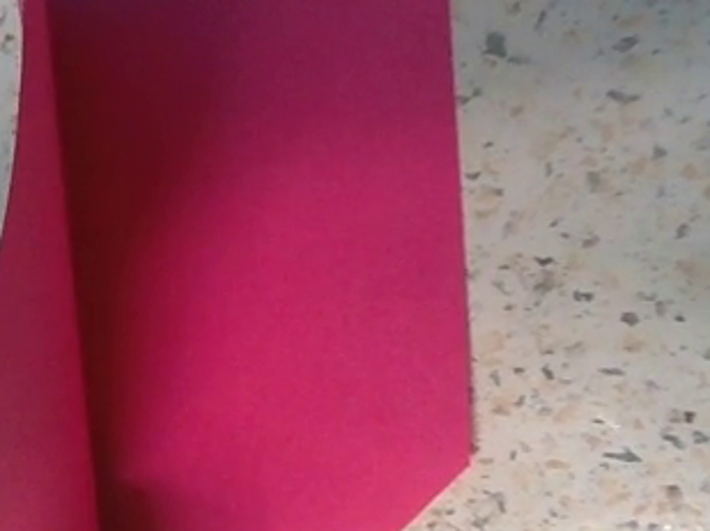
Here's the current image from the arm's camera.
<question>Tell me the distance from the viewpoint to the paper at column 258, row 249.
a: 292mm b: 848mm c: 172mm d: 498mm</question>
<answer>c: 172mm</answer>
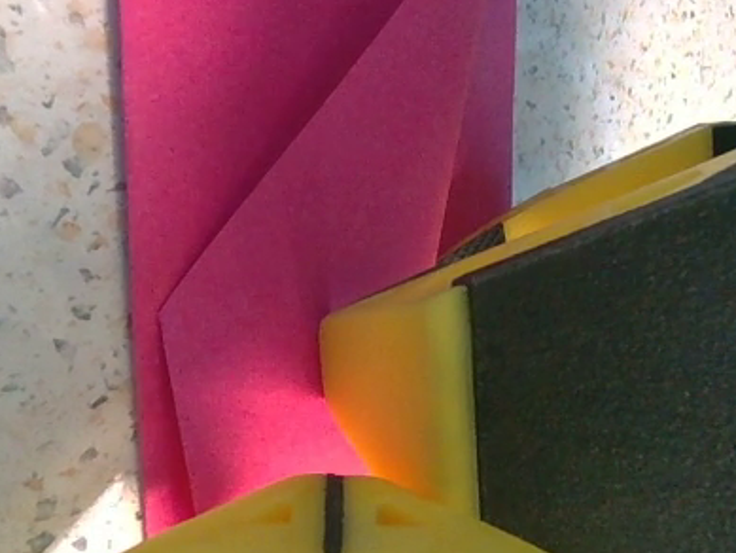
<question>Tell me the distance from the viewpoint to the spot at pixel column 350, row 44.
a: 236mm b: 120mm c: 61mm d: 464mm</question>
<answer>b: 120mm</answer>
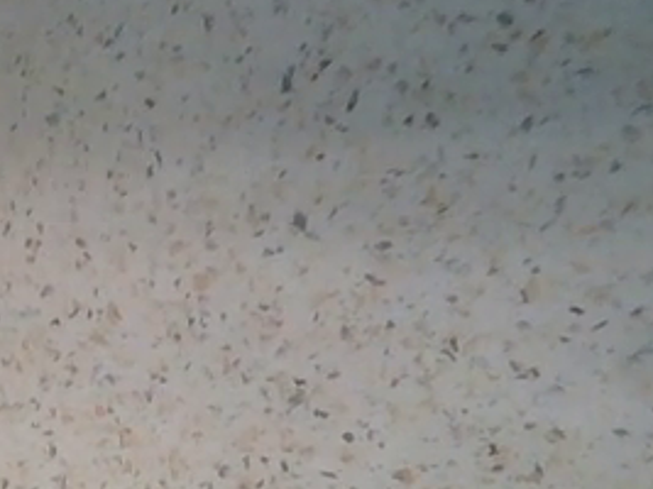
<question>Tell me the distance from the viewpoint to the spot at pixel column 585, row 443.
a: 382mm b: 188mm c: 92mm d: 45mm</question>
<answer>b: 188mm</answer>
